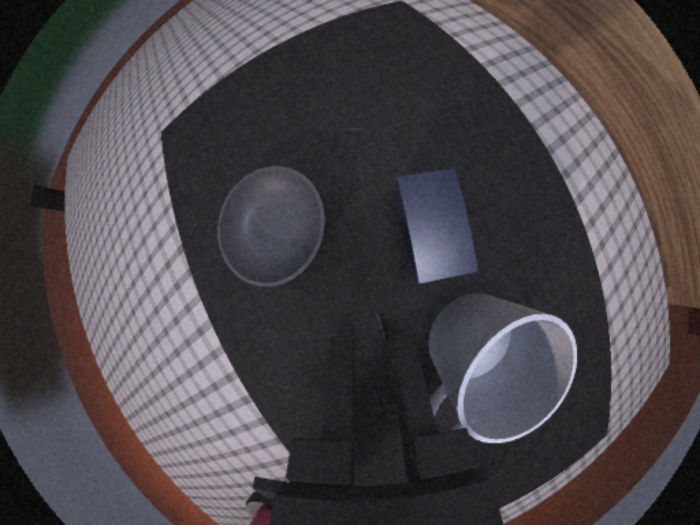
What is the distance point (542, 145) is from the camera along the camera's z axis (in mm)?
166

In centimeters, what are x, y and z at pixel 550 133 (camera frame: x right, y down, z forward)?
(20.9, -13.5, 16.4)

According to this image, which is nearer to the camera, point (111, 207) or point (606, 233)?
point (606, 233)

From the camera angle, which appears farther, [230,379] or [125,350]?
[125,350]

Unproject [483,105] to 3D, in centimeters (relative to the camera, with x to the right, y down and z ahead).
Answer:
(13.0, -15.2, 17.5)

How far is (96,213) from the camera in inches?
10.23

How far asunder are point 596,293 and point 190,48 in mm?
679

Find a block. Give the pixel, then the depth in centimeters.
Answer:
(435,226), 13.8 centimeters

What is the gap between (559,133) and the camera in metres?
0.16

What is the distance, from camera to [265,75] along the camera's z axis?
207 mm

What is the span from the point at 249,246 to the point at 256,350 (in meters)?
0.10

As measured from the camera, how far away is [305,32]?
0.660ft

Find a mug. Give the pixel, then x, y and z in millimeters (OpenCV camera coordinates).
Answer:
(506, 371), at (127, 88, 152)

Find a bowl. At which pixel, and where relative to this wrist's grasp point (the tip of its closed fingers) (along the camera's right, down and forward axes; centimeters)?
[271,226], offset (-8.1, -8.3, 5.4)

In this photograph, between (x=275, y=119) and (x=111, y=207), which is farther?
(x=111, y=207)

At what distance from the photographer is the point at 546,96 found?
0.16 m

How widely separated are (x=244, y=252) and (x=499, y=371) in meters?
0.24

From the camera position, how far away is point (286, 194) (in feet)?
0.64

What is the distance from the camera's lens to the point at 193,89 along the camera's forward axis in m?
0.23

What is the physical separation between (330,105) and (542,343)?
0.865 feet
